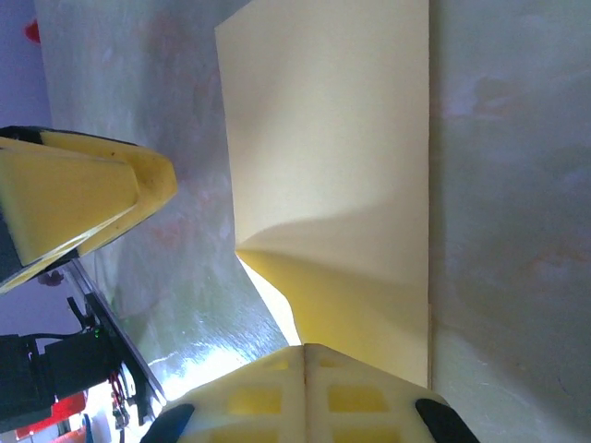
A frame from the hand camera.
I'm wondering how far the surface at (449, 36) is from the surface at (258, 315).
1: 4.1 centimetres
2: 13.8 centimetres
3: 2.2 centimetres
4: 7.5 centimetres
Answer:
2
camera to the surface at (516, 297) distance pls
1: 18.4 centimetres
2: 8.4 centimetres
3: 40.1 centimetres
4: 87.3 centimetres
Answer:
2
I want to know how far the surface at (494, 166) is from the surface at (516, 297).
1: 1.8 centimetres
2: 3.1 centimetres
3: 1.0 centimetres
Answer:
2
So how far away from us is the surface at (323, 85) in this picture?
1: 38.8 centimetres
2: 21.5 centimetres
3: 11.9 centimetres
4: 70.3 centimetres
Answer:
3
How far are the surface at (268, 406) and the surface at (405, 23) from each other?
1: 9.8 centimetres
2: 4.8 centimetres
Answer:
1
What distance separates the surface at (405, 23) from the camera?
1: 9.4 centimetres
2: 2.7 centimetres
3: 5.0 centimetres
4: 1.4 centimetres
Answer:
1
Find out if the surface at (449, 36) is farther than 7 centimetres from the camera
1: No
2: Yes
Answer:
2
